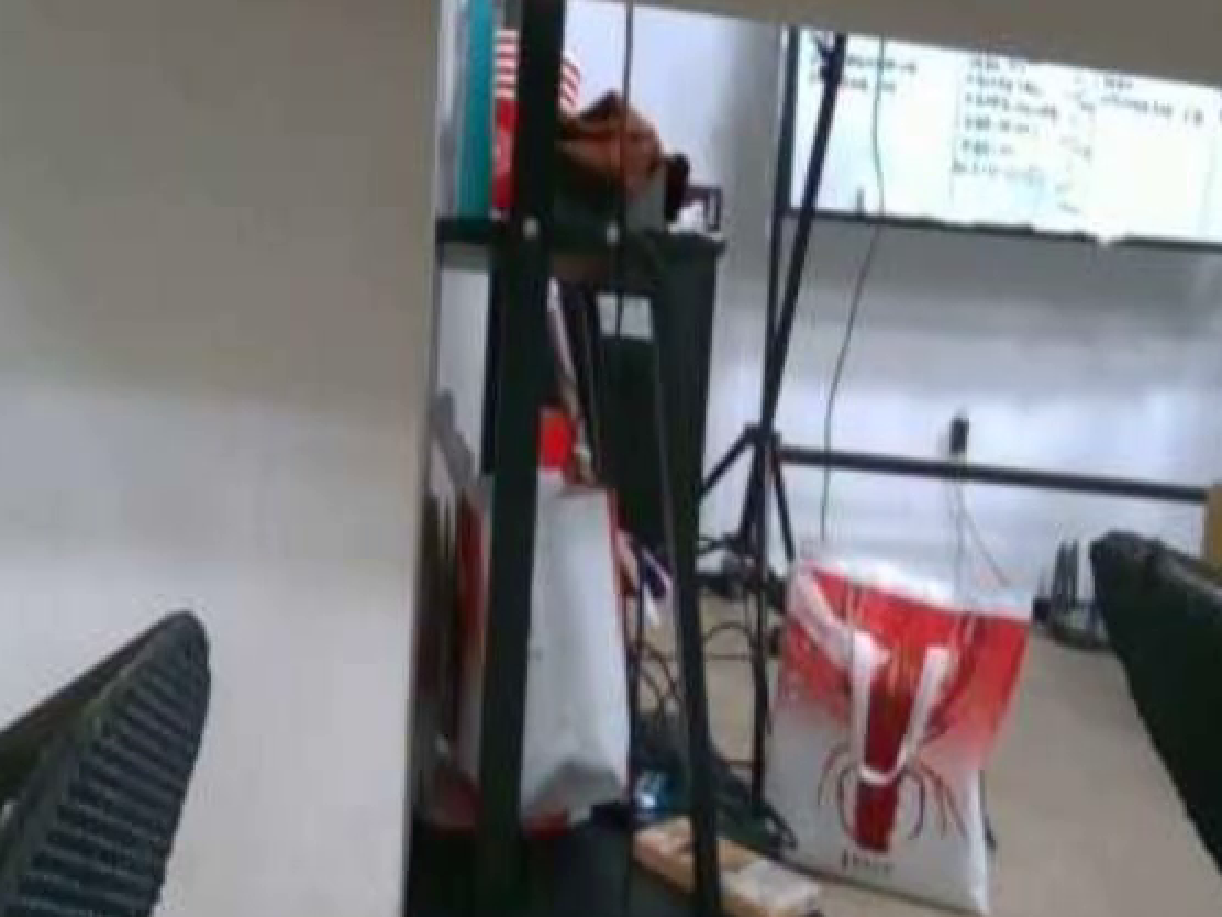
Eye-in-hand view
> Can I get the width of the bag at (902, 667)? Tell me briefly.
Just about 0.9 feet.
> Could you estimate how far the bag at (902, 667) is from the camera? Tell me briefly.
Roughly 4.3 feet.
